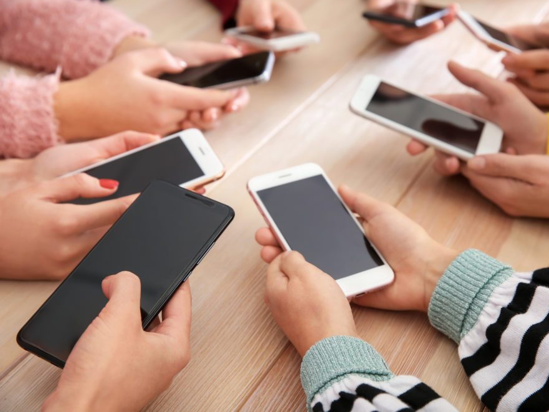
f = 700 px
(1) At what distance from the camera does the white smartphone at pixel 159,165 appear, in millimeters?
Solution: ~532 mm
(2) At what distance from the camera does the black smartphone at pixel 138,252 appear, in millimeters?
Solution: ~459 mm
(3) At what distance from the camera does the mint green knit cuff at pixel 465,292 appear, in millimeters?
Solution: ~464 mm
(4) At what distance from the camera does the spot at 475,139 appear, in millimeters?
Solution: ~580 mm
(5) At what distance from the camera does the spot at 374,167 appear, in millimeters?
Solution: ~592 mm
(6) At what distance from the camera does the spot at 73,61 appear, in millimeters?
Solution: ~648 mm
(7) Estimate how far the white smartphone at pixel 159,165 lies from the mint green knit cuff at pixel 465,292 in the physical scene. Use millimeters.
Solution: ~247 mm
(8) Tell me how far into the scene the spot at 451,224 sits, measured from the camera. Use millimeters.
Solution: ~551 mm
